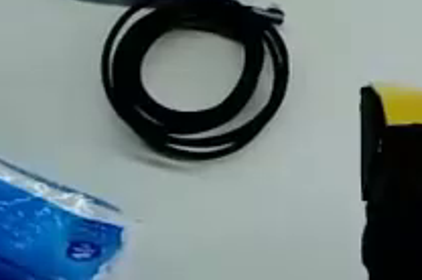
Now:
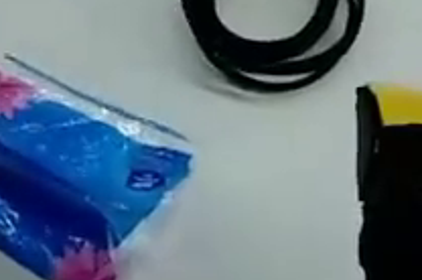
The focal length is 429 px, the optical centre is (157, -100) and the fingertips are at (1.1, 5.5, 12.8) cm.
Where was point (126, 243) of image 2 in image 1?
out of view
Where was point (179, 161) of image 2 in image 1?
[112, 233]
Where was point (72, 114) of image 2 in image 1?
[11, 191]
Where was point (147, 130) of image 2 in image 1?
[82, 203]
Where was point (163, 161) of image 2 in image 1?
[98, 233]
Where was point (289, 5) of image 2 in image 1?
[215, 70]
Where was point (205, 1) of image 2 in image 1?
[132, 70]
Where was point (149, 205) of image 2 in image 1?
out of view
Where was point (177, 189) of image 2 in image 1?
[112, 261]
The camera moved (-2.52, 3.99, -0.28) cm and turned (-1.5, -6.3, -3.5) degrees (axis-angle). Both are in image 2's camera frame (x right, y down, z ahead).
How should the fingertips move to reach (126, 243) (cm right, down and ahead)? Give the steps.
Same point in image 1: out of view, so can't triangulate
Estimated depth ≈ 16.0 cm
Right of the camera ≈ -1.5 cm
Down from the camera ≈ 16.9 cm
From the fingertips = (right, down, depth) - fingertips = (-1.5, 16.9, 16.0) - (1.1, 5.5, 12.8) = (-2.6, 11.4, 3.2) cm
Is that point where the fingertips would close? no
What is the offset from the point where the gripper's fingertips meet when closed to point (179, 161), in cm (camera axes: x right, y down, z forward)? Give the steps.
Same point in image 1: (112, 233)
Lens distortion: too large to triangulate
Estimated depth ≈ 17.9 cm
Right of the camera ≈ 1.1 cm
Down from the camera ≈ 12.6 cm
From the fingertips = (right, down, depth) - fingertips = (1.1, 12.6, 17.9) - (1.1, 5.5, 12.8) = (0.0, 7.1, 5.1) cm
Is that point where the fingertips would close? no
